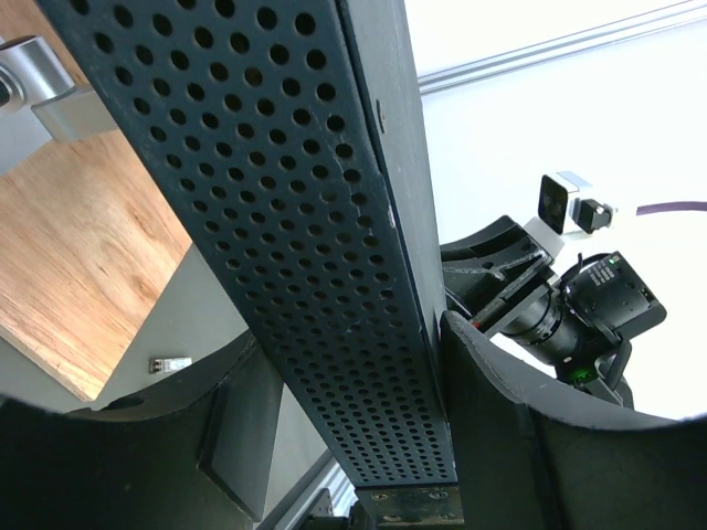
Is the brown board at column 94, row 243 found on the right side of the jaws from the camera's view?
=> No
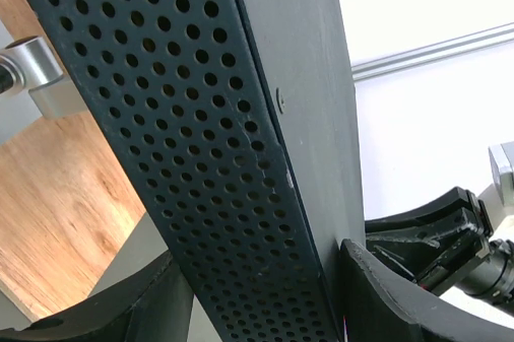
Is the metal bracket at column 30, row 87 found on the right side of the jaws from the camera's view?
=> No
